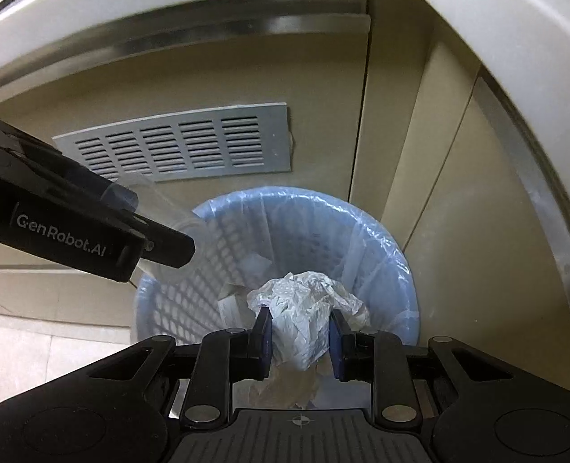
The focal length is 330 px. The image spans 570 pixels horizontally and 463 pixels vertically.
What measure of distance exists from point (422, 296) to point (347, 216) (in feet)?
0.34

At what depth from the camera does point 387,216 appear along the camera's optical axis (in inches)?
14.15

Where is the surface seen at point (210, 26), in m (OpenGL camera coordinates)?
(-0.051, 0.137, -0.191)

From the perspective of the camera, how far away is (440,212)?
21.6 centimetres

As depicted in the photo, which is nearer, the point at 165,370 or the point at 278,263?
the point at 165,370

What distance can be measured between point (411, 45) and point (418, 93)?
0.148 feet

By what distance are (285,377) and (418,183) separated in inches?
7.76

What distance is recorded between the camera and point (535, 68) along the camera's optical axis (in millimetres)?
72

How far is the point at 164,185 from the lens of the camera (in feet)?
1.09

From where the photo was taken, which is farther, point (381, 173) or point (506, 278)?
point (381, 173)

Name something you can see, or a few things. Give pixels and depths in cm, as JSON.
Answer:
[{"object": "crumpled white wrapper", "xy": [305, 307], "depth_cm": 13.2}]

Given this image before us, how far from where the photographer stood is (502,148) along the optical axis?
13.3cm

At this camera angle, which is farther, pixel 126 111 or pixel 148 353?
pixel 126 111

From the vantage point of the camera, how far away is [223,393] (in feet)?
0.21

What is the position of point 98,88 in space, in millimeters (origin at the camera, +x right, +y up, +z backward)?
(-153, 117, -227)

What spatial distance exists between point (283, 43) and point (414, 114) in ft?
0.40

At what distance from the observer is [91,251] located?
0.322 ft

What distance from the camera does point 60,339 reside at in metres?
0.89
